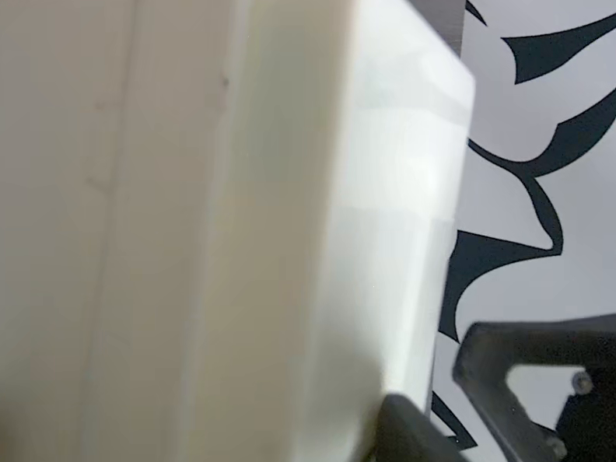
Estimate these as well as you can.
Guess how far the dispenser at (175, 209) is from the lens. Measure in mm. 74 millimeters
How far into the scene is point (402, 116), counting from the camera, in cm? 9.0 centimeters
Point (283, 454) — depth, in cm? 7.4 centimeters
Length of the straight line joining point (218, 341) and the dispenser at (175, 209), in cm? 1.8 centimeters
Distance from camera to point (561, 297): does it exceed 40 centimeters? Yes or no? yes
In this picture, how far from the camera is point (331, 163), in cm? 7.1 centimeters
